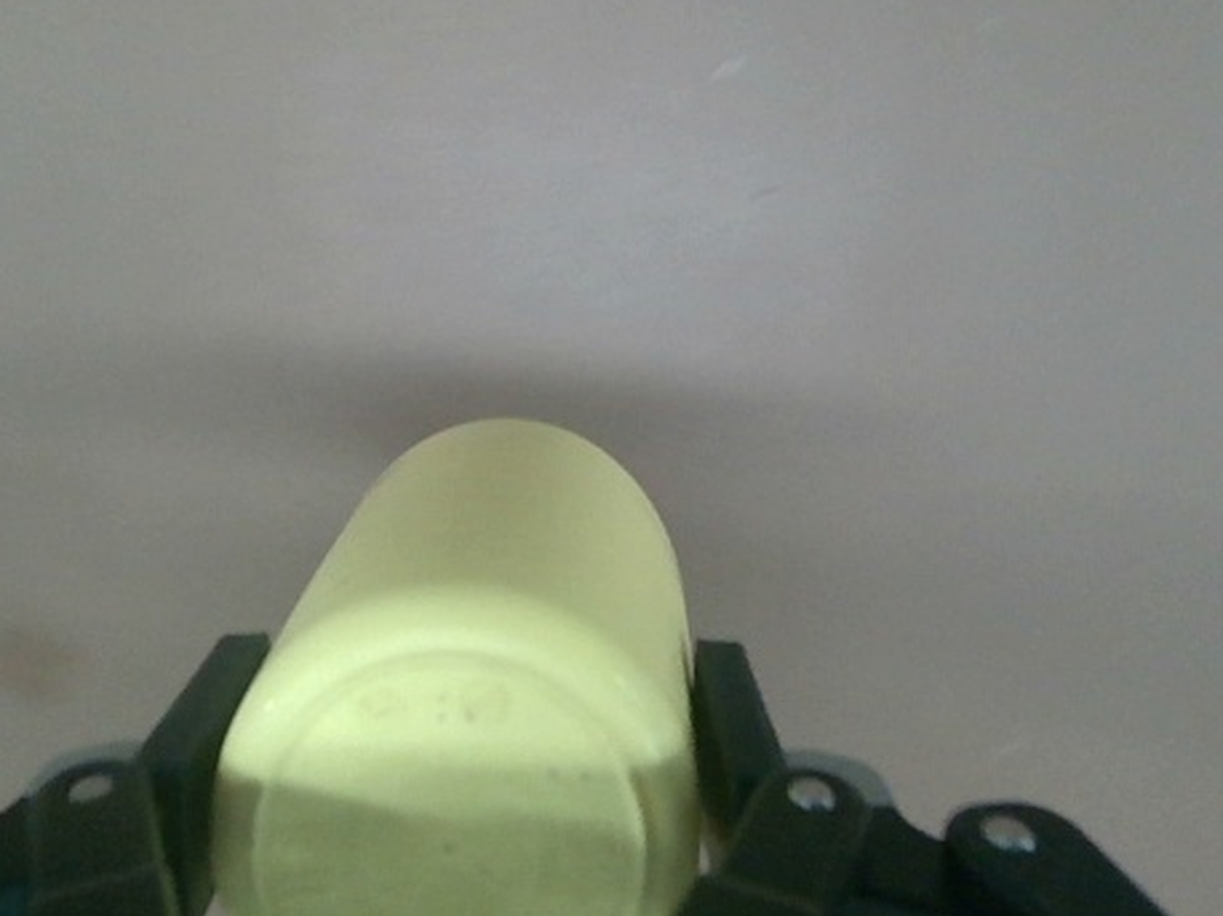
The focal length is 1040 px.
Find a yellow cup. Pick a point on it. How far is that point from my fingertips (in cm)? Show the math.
Where the fingertips would meet: pixel (488, 687), depth ≈ 16.4 cm
Yellow cup: pixel (457, 759), depth ≈ 11.4 cm
Ahead = object depth - fingertip depth = 11.4 - 16.4 = -5.0 cm
Right of the fingertips ≈ 0.0 cm
Down from the fingertips ≈ -1.0 cm
Distance = √(ahead² + right² + down²) = √((-5.0)² + 0.0² + (-1.0)²) = 5.1 cm
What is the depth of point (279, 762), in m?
0.12
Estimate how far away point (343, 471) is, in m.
0.36
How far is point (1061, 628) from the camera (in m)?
0.36
